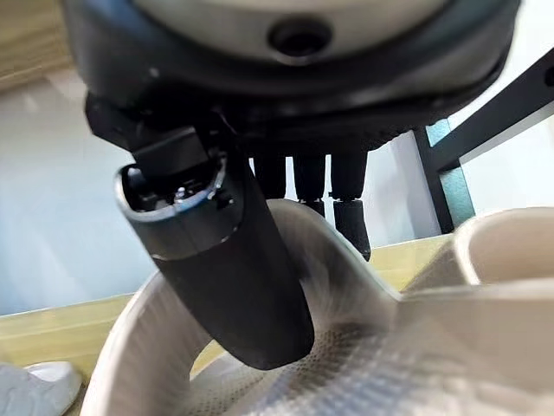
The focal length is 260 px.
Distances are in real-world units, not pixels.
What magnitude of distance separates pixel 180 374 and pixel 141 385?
15mm

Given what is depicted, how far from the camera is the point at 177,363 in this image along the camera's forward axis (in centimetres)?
8.5

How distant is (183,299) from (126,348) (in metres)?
0.025

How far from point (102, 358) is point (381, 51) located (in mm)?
96

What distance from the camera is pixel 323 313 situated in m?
0.088

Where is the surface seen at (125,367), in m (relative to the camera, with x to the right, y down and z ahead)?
(-0.041, 0.041, 0.071)

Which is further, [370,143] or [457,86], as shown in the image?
[370,143]

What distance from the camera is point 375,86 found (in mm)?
47

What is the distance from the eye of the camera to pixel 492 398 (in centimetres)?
4.1

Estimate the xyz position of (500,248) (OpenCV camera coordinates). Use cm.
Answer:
(7.9, 1.1, 9.2)

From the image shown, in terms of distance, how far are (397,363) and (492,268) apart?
0.222ft

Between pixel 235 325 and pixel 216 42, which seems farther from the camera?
pixel 235 325

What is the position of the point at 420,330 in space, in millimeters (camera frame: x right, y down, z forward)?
(30, 24, 56)

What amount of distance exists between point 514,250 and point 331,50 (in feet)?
0.317

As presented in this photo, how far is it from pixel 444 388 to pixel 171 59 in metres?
0.074

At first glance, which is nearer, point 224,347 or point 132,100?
point 132,100

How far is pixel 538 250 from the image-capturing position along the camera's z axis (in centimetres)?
8.8

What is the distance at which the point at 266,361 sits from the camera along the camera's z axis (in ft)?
0.263

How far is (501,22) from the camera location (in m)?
0.039

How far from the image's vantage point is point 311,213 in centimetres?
8.7

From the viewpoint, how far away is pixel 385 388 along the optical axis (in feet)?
0.173
